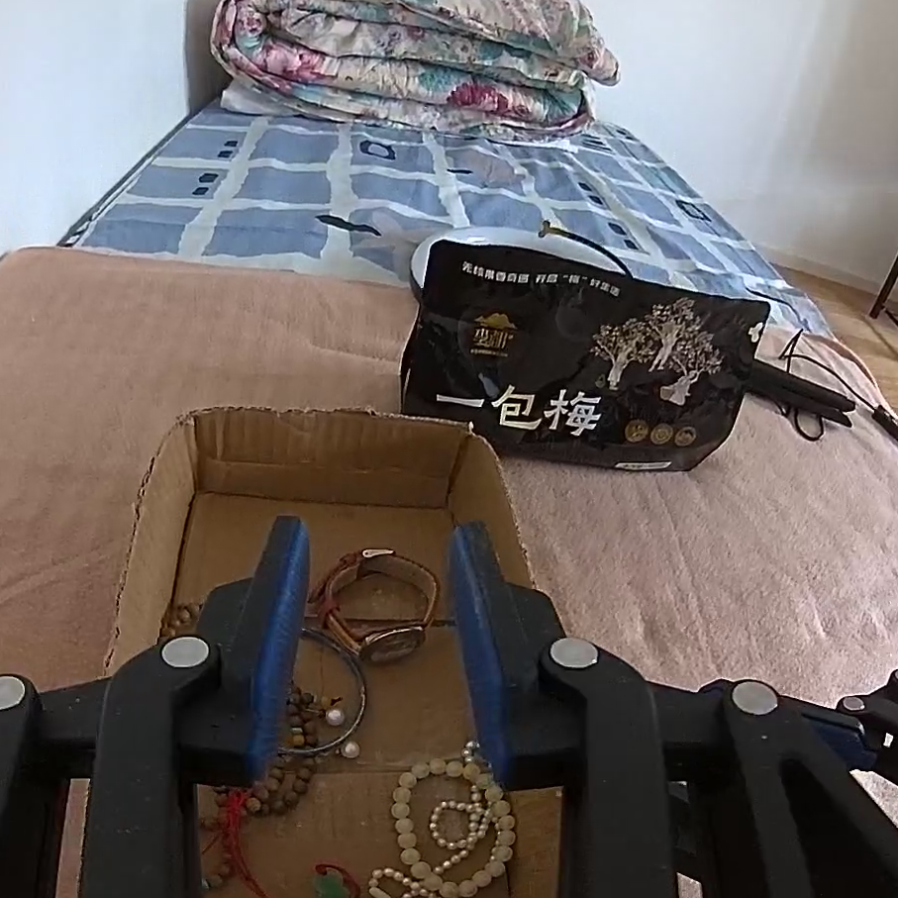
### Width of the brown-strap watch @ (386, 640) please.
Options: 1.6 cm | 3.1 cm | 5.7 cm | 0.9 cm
5.7 cm

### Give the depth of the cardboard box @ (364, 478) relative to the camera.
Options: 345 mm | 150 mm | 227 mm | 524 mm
345 mm

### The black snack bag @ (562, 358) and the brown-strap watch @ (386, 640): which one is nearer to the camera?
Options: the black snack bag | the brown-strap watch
the brown-strap watch

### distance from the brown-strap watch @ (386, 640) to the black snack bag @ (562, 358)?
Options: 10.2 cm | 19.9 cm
19.9 cm

